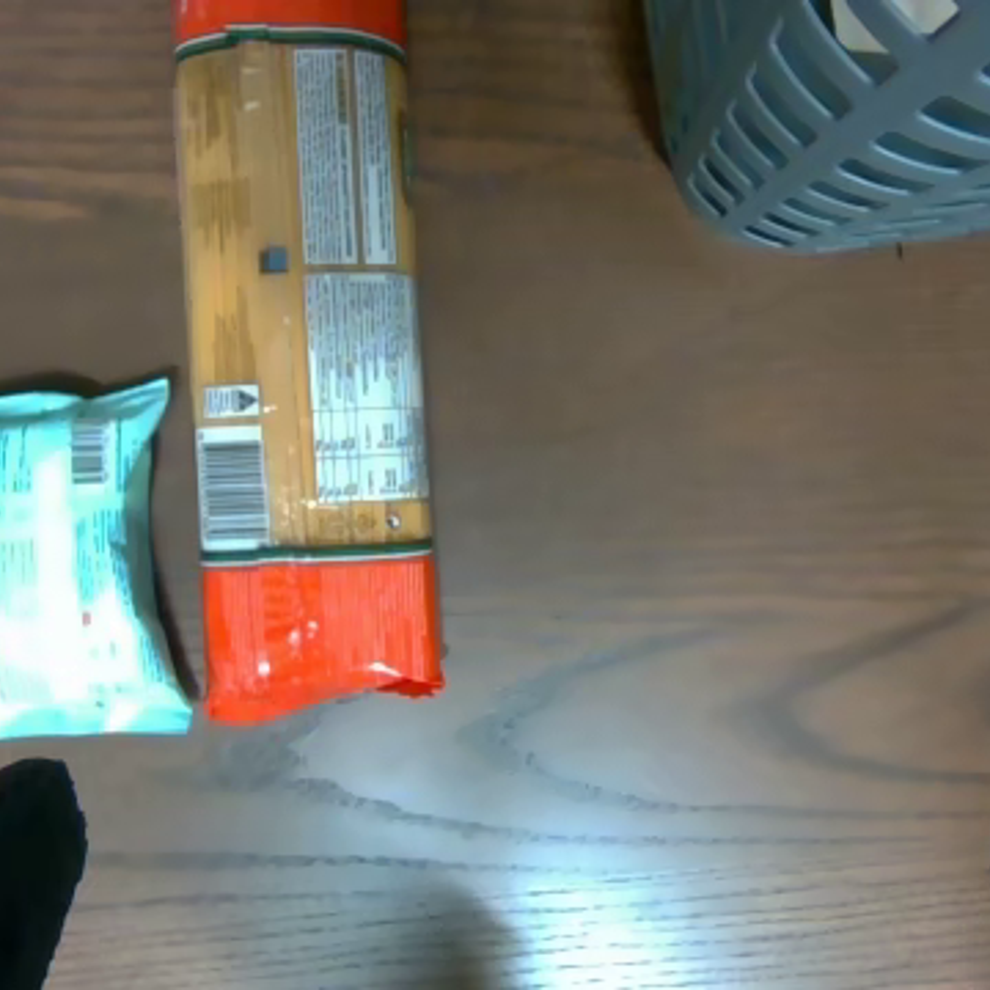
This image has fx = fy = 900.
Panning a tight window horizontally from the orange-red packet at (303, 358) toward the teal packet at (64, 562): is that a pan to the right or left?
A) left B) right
A
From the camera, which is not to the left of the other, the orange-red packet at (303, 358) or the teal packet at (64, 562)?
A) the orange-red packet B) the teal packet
A
